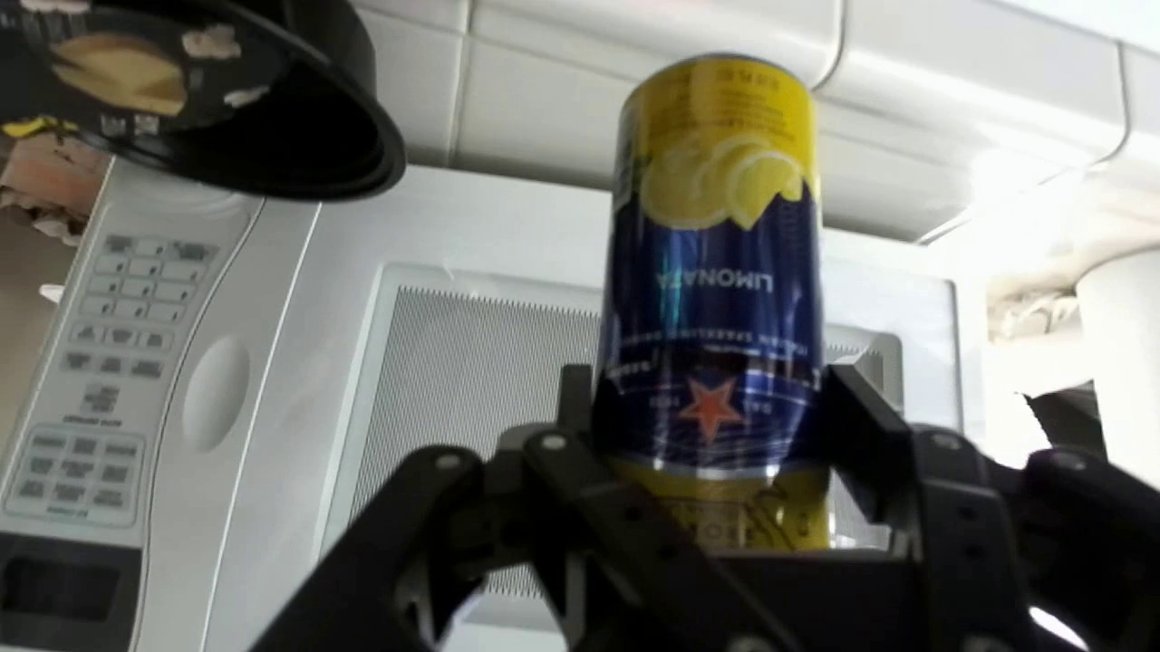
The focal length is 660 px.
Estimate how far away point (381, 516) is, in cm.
10.0
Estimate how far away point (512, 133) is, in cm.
50.3
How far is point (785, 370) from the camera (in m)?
0.140
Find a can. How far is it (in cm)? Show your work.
Position in the image: (717, 271)
Edge pixels: (602, 307), (821, 300)
Apparent size = √((821 - 602)² + (307 - 300)²) = 219 px
True size ≈ 5.1 cm
Distance = focal length × true size / apparent size = 660 × 5.1 / 219 = 15.4 cm
